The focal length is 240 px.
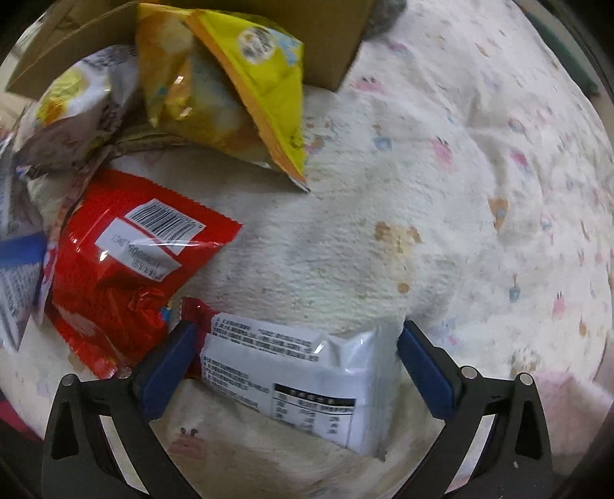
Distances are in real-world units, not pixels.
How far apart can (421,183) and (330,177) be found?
1.95 inches

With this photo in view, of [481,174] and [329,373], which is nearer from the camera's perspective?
[329,373]

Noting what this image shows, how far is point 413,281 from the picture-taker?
98mm

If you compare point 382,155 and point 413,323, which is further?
point 382,155

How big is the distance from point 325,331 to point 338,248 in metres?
0.037

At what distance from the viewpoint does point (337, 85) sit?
0.121 metres

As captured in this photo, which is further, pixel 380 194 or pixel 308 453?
pixel 380 194

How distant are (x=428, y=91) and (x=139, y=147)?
0.212m

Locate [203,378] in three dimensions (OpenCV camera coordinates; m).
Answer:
(-0.043, 0.057, 0.093)

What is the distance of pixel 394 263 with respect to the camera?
10.1cm

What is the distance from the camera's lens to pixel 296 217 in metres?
0.108

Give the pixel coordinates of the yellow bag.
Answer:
(246, 85)

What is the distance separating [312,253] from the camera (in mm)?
104

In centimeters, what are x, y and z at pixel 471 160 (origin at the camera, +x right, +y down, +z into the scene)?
(11.3, -6.2, 11.4)

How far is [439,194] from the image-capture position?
107mm

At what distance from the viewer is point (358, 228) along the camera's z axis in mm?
106

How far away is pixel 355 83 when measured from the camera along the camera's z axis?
0.416ft

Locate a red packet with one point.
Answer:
[123,261]

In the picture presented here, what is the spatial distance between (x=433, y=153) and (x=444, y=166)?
0.034 feet
